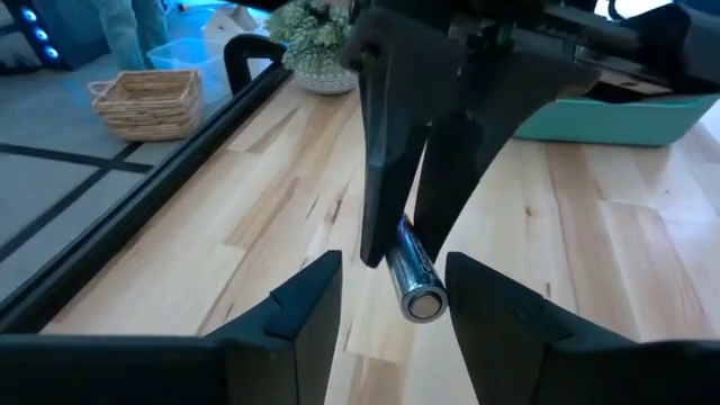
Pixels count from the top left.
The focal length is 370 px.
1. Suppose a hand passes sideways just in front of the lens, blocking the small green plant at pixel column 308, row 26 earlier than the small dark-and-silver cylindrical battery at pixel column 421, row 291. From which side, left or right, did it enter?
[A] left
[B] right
[A]
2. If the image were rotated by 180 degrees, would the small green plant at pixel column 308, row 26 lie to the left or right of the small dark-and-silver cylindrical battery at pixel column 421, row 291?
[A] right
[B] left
[A]
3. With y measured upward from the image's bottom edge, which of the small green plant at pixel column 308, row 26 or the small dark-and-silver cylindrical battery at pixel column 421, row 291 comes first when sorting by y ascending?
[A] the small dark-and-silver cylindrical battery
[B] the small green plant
[A]
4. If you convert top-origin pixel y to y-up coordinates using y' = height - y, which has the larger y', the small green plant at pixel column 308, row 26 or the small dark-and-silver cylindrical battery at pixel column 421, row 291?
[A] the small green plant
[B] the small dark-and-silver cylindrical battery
[A]
